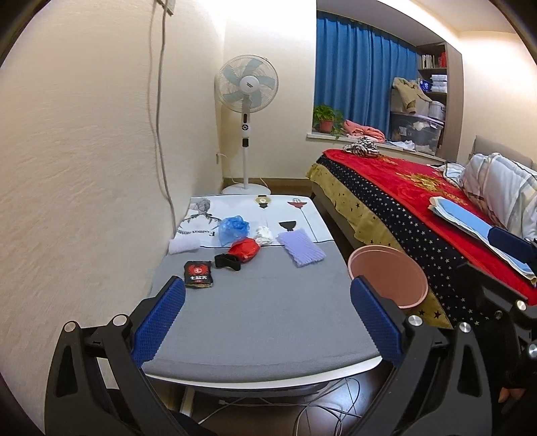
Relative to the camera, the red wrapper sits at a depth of 20.0 inches.
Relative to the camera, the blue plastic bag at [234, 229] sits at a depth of 20.9 inches.
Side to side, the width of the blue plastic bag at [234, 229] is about 3.5 inches.
